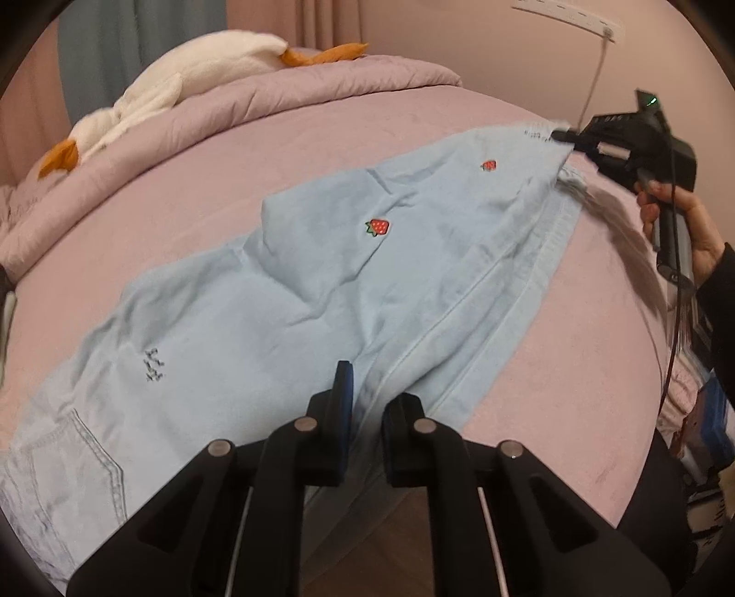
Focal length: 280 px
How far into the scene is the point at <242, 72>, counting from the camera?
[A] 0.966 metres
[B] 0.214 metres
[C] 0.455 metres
[C] 0.455 metres
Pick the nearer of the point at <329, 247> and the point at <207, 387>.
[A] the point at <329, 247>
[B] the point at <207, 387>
[B] the point at <207, 387>
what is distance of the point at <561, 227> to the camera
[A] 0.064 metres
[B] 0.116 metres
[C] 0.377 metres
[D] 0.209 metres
[D] 0.209 metres
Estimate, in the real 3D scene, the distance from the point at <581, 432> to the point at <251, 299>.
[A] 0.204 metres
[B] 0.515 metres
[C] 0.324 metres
[A] 0.204 metres
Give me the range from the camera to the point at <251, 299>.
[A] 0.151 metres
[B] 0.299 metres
[A] 0.151 metres
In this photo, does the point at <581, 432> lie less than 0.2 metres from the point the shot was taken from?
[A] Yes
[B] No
[A] Yes
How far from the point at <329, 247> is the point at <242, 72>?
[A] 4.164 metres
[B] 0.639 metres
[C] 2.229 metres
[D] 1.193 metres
[B] 0.639 metres
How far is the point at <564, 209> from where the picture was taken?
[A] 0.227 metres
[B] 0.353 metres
[A] 0.227 metres
